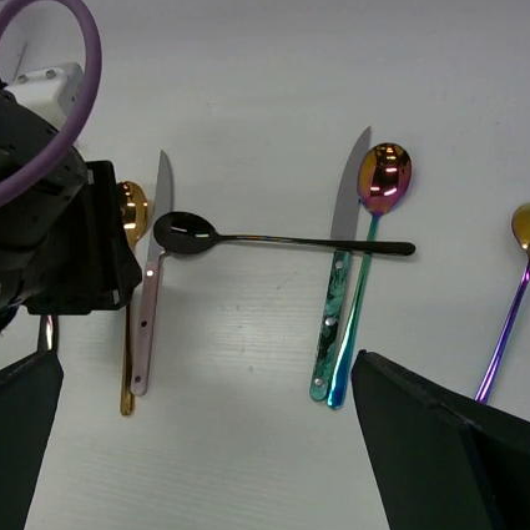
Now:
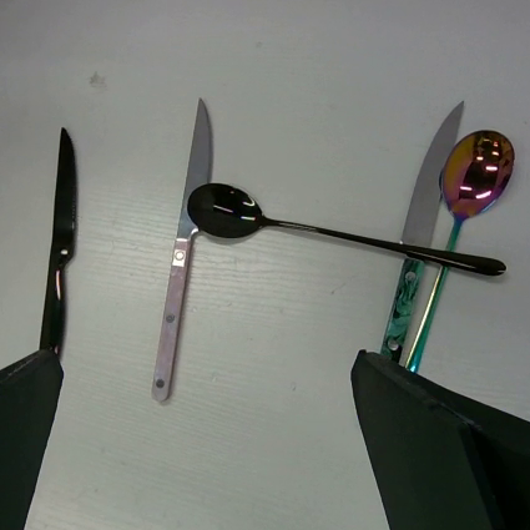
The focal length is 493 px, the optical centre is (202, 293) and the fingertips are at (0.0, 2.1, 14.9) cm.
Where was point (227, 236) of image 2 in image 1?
[188, 253]
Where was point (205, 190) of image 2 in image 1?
[167, 217]
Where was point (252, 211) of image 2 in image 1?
[206, 229]
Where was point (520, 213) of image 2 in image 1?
[424, 205]
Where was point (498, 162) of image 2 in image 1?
[397, 166]
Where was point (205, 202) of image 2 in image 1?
[167, 227]
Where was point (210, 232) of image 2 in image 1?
[174, 251]
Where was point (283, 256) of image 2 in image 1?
[235, 263]
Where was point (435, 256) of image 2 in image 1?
[360, 246]
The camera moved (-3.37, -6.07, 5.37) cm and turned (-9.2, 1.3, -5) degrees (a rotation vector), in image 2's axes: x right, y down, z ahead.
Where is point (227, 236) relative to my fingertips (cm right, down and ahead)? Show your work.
In image 1: (188, 253)
Lens distortion: small
Corrected for the turn = (188, 253) rotated by (9.2, -1.3, 5) degrees = (183, 170)
Parallax in y = 170 - 236 = -66 px
Pixels from centre = 170 - 293 = -123 px
Depth = (focal length * move down - pixels from centre * move ahead) / parallax = (493 * (-6.07) - (-123) * 5.37) / (-66) = (-2992.51 - (-660.51)) / (-66) = -2332 / (-66) = 35.3 cm
Right of the camera = (x - centre x) * depth / focal length = (227 - 202) * 35.3 / 493 = 1.8 cm
Down from the camera = (y - centre y) * depth / focal length = (236 - 293) * 35.3 / 493 = -4.1 cm
Offset = (right, down, depth) - fingertips = (1.8, -4.1, 35.3) - (0.0, 2.1, 14.9) = (1.8, -6.2, 20.4) cm
Is that point where the fingertips would close? no
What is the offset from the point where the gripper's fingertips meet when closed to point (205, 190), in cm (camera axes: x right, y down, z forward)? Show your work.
In image 1: (167, 217)
Lens distortion: small
Corrected for the turn = (167, 217) rotated by (9.2, -1.3, 5) degrees = (165, 130)
Parallax in y = 130 - 190 = -60 px
Pixels from centre = 130 - 293 = -163 px
Depth = (focal length * move down - pixels from centre * move ahead) / parallax = (493 * (-6.07) - (-163) * 5.37) / (-60) = (-2992.51 - (-875.31)) / (-60) = -2117.2 / (-60) = 35.3 cm
Right of the camera = (x - centre x) * depth / focal length = (205 - 202) * 35.3 / 493 = 0.2 cm
Down from the camera = (y - centre y) * depth / focal length = (190 - 293) * 35.3 / 493 = -7.4 cm
Offset = (right, down, depth) - fingertips = (0.2, -7.4, 35.3) - (0.0, 2.1, 14.9) = (0.2, -9.5, 20.4) cm
Is that point where the fingertips would close? no
